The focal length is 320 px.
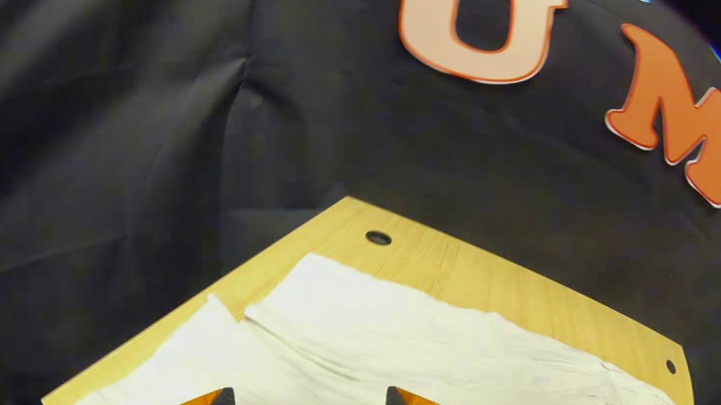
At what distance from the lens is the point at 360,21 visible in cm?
64.9

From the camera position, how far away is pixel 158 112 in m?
0.548

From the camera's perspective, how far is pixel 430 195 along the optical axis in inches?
30.59

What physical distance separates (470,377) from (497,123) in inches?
22.16

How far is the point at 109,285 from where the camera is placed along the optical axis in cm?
55.4

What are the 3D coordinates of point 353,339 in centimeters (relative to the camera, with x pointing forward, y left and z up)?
(42.8, 0.6, -22.8)

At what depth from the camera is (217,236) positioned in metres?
0.796

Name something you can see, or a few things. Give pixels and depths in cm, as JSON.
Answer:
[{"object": "wooden table", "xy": [471, 277], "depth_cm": 67.2}]

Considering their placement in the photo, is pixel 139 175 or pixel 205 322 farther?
pixel 139 175

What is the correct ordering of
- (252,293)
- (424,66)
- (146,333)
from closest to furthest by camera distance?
(146,333), (252,293), (424,66)

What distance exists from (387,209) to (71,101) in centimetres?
79.5

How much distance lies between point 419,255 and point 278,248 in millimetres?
316

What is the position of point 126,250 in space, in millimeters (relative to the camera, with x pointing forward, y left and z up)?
(575, 533, -101)

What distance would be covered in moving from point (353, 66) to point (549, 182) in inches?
21.24

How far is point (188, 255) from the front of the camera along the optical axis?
2.411 ft

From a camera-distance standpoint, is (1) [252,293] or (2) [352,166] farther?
(2) [352,166]

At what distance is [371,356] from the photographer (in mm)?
400

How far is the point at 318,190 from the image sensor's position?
2.846ft
